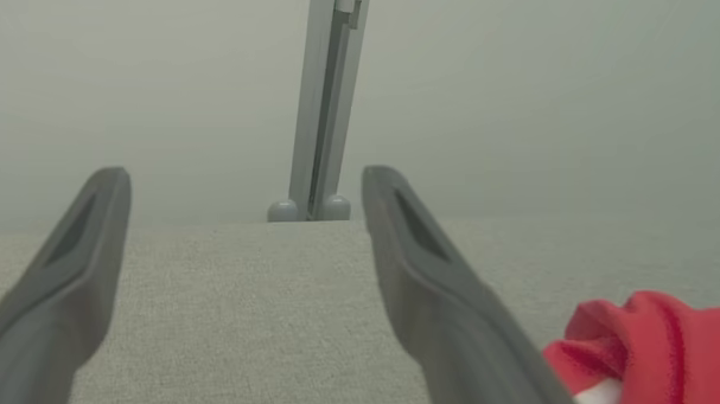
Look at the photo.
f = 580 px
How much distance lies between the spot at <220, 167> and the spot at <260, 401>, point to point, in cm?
approx. 45.0 cm
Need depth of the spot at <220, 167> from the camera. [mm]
approx. 692 mm
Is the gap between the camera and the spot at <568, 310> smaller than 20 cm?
no
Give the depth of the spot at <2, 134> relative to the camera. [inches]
approx. 22.9 in
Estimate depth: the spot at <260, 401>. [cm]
approx. 28.0 cm
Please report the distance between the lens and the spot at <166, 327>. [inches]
approx. 12.3 in
